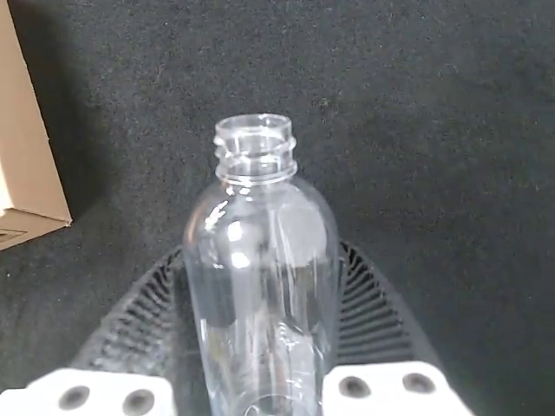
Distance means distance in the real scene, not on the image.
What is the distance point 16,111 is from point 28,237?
65mm

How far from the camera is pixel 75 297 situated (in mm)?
208

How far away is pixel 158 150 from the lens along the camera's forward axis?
0.219m

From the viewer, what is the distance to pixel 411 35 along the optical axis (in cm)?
22.5

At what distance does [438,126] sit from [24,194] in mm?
211

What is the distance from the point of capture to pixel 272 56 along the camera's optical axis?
8.88 inches

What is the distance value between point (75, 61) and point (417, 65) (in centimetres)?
19.6

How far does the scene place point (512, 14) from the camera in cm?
22.4

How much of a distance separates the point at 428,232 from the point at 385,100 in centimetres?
7.6

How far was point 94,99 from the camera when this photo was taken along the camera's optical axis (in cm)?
22.5

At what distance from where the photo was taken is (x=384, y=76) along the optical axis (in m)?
0.221

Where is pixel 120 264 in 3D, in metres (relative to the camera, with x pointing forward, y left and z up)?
(0.210, 0.081, -0.033)

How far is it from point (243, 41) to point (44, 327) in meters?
0.190

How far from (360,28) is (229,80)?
8.1 cm

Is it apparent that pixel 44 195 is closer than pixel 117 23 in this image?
Yes

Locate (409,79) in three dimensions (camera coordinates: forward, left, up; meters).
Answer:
(0.221, -0.077, 0.069)

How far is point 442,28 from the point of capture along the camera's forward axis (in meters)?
0.225

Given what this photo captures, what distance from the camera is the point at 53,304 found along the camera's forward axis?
8.19 inches

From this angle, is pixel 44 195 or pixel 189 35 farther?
pixel 189 35

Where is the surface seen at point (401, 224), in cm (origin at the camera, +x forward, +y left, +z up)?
(20.8, -6.9, -1.2)
